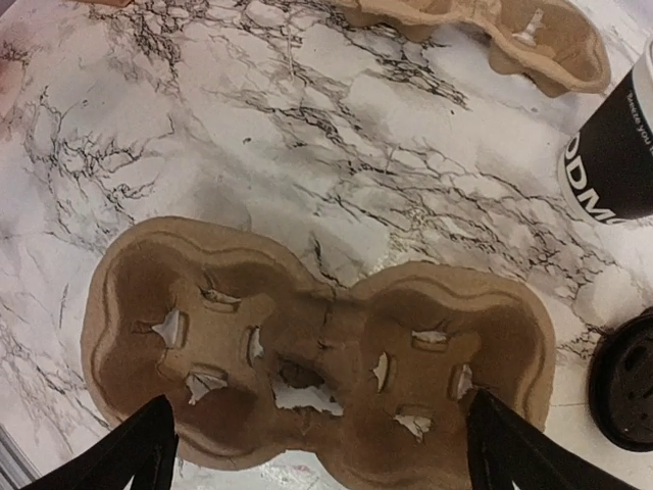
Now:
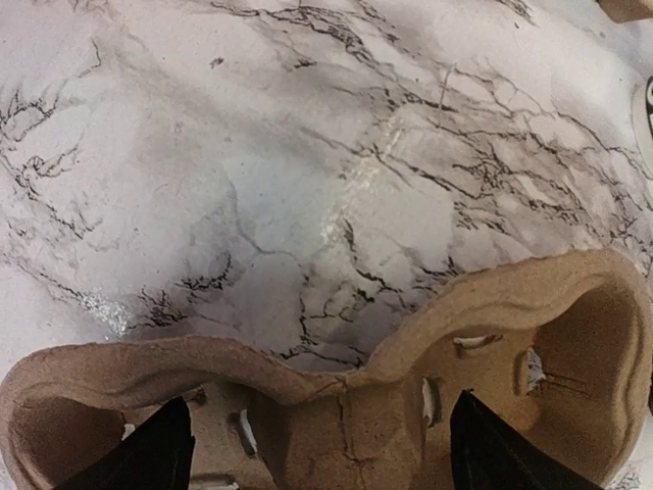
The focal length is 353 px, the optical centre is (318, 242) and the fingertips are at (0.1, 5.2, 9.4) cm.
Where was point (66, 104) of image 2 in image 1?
[148, 154]
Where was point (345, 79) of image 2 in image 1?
[323, 154]
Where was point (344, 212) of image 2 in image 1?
[315, 236]
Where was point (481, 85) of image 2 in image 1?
[417, 156]
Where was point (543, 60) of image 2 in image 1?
[471, 135]
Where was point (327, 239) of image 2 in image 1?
[303, 251]
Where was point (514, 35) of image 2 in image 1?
[449, 119]
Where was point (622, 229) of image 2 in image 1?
[543, 258]
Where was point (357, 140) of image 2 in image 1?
[327, 192]
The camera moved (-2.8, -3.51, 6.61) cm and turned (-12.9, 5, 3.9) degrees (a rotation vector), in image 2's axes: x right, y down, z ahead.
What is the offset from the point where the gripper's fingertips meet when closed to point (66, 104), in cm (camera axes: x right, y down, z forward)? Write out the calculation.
Same point in image 1: (148, 154)
Lens distortion: too large to triangulate
Estimated depth ≈ 11.0 cm
Right of the camera ≈ -10.2 cm
Down from the camera ≈ -5.6 cm
From the fingertips = (right, down, depth) - fingertips = (-10.2, -5.6, 11.0) - (0.1, 5.2, 9.4) = (-10.3, -10.8, 1.6) cm
If I closed now, would that point be between the fingertips? no
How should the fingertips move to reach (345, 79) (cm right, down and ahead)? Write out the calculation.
Same point in image 1: (323, 154)
Lens distortion: large, but it mostly cancels out here
Without the rotation = (323, 154) rotated by (12.9, -5, -3.9) degrees = (282, 63)
Shift in x = 282 - 345 = -63 px
Pixels from centre = 282 - 318 = -36 px
Depth = (focal length × move right - pixels from centre × move ahead) / shift = (353 × (-2.8) - (-36) × 6.61) / (-63) = (-988.4 - (-237.96)) / (-63) = -750.44 / (-63) = 11.9 cm
Right of the camera ≈ 1.0 cm
Down from the camera ≈ -5.9 cm
From the fingertips = (right, down, depth) - fingertips = (1.0, -5.9, 11.9) - (0.1, 5.2, 9.4) = (0.9, -11.1, 2.5) cm
If I closed now, would that point be between the fingertips? no
